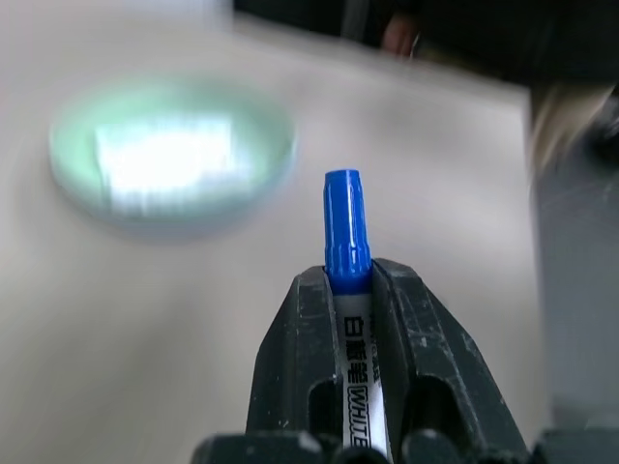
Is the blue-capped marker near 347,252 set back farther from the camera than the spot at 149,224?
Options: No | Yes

No

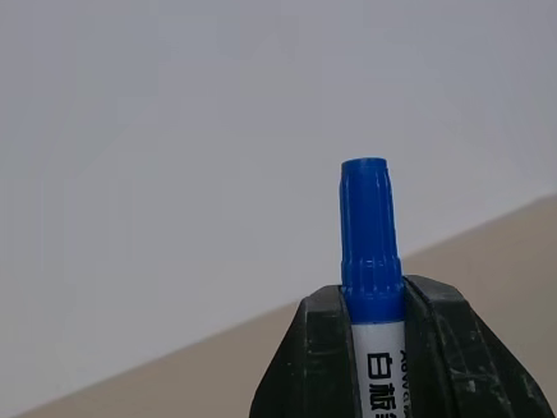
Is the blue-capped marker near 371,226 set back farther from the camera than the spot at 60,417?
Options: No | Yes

No

